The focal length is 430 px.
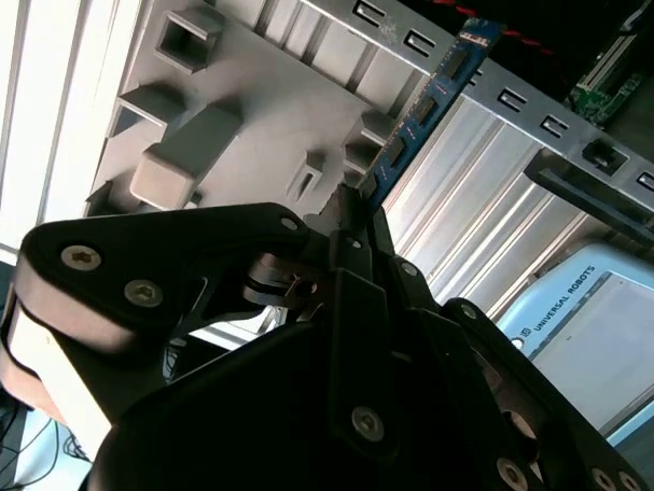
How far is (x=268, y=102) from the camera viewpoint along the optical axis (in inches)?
13.11

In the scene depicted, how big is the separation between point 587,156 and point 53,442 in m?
1.967

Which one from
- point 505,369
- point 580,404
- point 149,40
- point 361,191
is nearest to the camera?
point 505,369

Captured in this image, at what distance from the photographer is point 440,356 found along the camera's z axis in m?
0.090

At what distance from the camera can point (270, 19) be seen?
1.010ft

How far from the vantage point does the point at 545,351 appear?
1.396 feet

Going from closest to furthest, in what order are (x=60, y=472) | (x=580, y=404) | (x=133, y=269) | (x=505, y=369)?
(x=133, y=269) → (x=505, y=369) → (x=580, y=404) → (x=60, y=472)

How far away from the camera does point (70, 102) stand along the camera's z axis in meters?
0.340

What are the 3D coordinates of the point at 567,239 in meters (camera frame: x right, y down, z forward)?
(0.222, -0.005, 0.392)

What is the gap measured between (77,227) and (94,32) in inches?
12.00

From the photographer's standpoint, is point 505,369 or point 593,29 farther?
point 593,29

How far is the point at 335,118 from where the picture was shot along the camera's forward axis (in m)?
0.339

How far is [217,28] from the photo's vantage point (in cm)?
29.6

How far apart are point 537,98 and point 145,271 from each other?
0.161 metres

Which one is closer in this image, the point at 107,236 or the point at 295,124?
the point at 107,236

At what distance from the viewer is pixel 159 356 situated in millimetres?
77

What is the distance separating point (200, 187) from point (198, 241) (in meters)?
0.291

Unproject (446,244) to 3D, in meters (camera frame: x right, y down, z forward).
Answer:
(0.112, -0.001, 0.401)

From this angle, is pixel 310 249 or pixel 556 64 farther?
pixel 556 64

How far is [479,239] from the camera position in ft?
1.301

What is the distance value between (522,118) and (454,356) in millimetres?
123

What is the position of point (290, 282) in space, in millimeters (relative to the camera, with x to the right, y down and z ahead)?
(-10, 10, 113)

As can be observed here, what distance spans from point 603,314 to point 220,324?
1.262 feet
